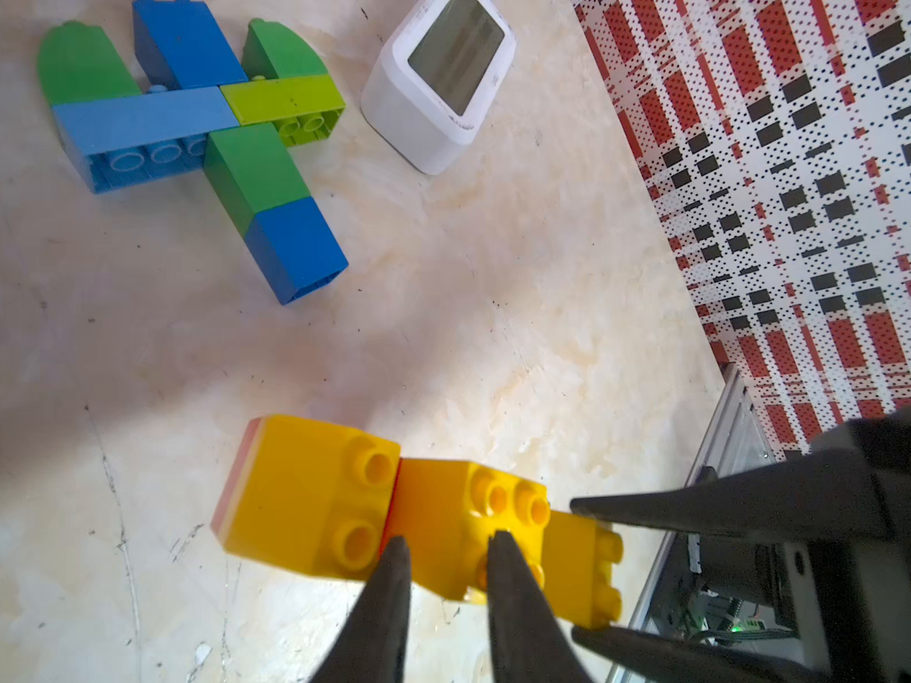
(1) In end-effector terms, how much left/right and up/down until the tool tip points at the blue oblong lego brick @ 180,46?
Solution: left by 122 mm, up by 120 mm
(2) How far does the hand have to reach forward to get level with the blue oblong lego brick @ 180,46?
Solution: about 152 mm
